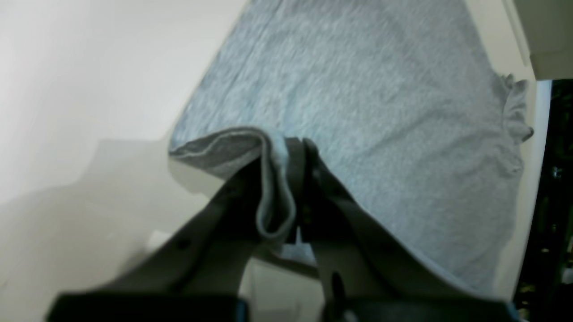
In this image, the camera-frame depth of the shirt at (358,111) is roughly 26 centimeters.
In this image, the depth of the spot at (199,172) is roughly 19 centimeters.
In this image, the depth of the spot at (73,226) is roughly 15 centimeters.
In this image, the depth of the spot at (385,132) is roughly 28 centimeters.
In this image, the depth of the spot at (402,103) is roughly 29 centimeters.
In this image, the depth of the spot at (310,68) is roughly 23 centimeters.
